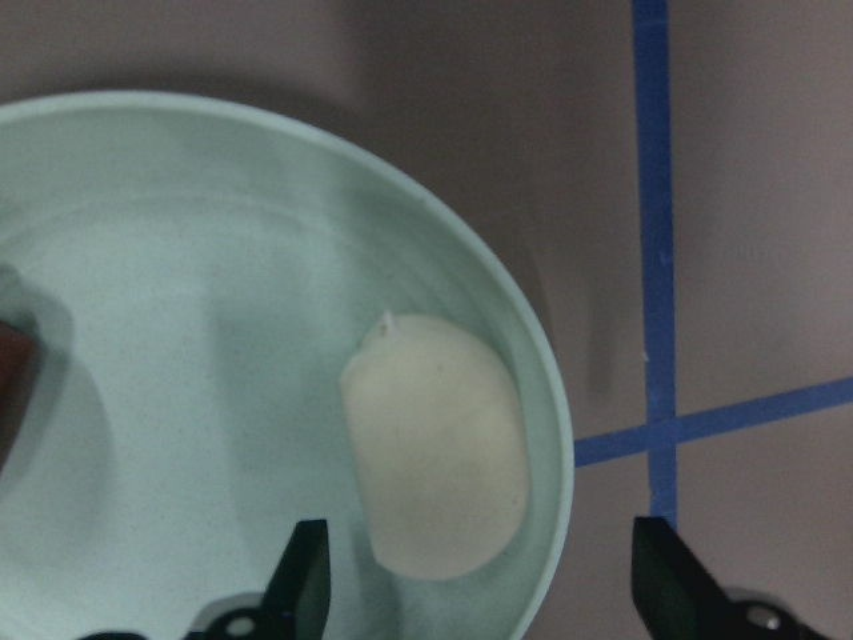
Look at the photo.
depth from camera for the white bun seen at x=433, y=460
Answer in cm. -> Approximately 14.6 cm.
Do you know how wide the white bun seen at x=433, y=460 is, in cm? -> Approximately 4.4 cm.
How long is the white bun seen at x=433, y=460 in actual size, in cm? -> Approximately 6.6 cm.
